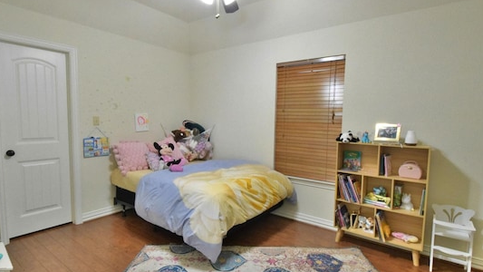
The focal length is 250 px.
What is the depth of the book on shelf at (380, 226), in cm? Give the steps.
Endpoints: (377, 210), (382, 242)
Actual size ~ 30.9 cm
Apparent size = sqrt((382 - 377)**2 + (242 - 210)**2) = 32 px
Depth = focal length * actual size / apparent size = 250 * 30.9 / 32 = 241.4 cm
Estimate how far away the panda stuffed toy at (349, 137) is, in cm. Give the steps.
Endpoints: (335, 139), (359, 139)
Actual size ~ 25.2 cm
Apparent size = 359 - 335 = 24 px
Depth = focal length * actual size / apparent size = 250 * 25.2 / 24 = 262.5 cm
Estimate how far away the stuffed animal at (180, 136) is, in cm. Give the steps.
Endpoints: (171, 132), (188, 132)
Actual size ~ 25.8 cm
Apparent size = 188 - 171 = 17 px
Depth = focal length * actual size / apparent size = 250 * 25.8 / 17 = 379.4 cm
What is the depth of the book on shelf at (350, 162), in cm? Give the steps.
Endpoints: (352, 150), (352, 170)
Actual size ~ 22.4 cm
Apparent size = 170 - 150 = 20 px
Depth = focal length * actual size / apparent size = 250 * 22.4 / 20 = 280.0 cm
